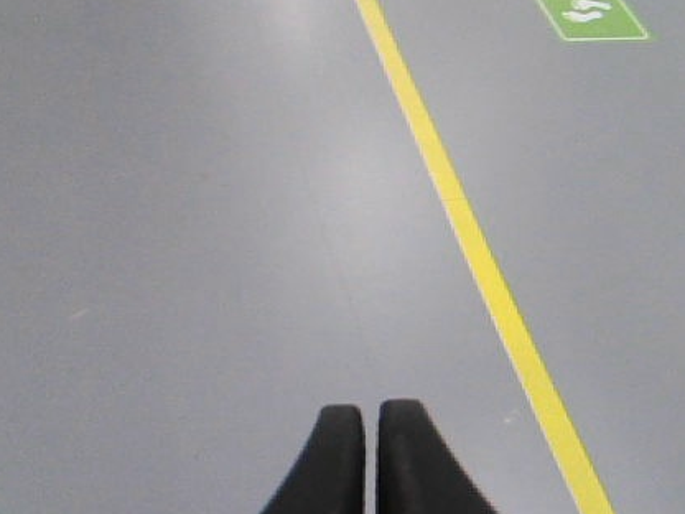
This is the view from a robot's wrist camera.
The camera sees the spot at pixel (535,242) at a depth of 1.57m.
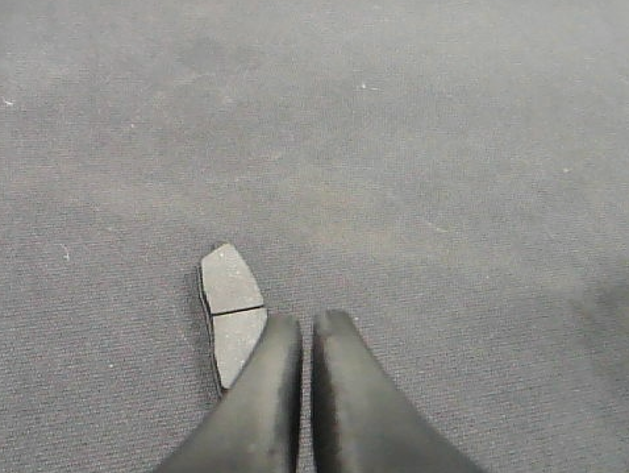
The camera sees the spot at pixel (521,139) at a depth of 0.55m.
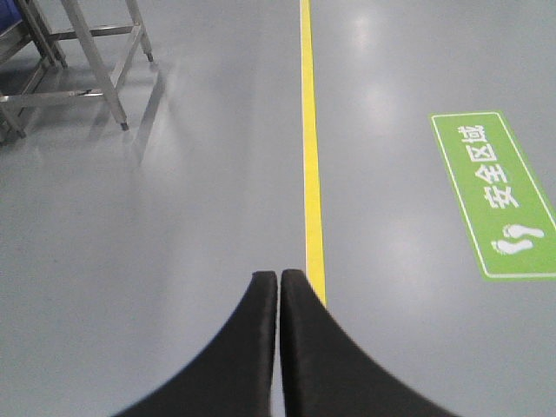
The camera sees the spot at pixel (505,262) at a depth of 1.28m.
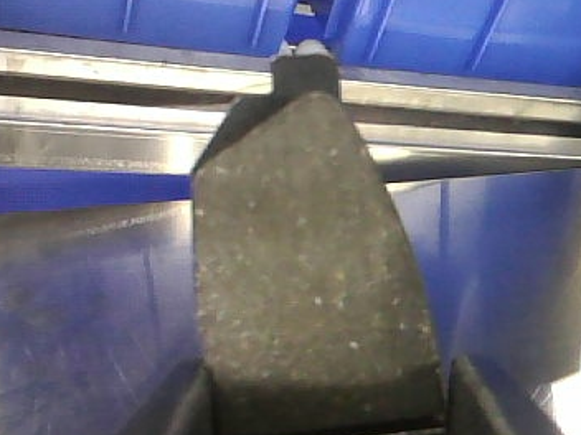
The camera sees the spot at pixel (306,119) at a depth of 0.12m.
